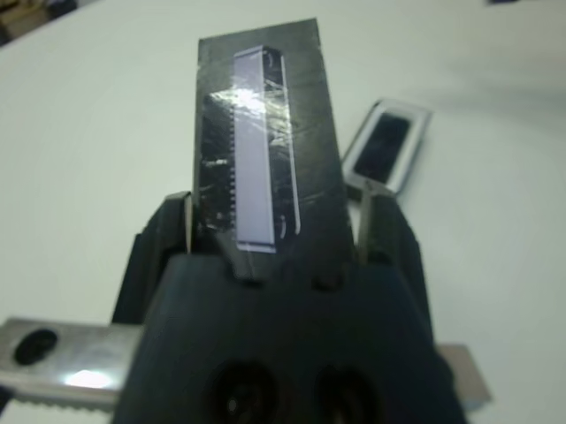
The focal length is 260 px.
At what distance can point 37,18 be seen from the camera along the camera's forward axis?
1.672 meters

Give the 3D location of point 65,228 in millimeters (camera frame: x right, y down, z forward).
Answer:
(-160, 12, 205)

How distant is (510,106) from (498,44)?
136 mm

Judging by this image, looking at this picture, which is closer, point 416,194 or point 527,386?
point 527,386

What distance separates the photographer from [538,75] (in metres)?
0.287

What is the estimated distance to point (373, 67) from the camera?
1.031ft

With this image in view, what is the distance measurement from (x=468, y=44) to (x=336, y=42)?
0.551 feet

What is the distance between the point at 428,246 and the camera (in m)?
0.187

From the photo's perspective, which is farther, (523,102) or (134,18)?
(134,18)

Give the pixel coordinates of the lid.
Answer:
(262, 151)

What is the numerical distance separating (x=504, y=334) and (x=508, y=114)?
224mm

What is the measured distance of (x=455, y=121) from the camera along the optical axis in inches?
10.07

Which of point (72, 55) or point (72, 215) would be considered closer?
point (72, 215)

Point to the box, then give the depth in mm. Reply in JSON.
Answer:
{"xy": [386, 146], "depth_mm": 215}

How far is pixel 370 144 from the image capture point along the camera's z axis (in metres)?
0.218

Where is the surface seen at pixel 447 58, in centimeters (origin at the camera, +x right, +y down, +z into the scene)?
(22.0, -19.0, 31.6)

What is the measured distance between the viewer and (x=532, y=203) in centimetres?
20.0

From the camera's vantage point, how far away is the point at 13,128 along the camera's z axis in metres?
0.274

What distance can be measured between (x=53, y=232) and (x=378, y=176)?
0.837ft
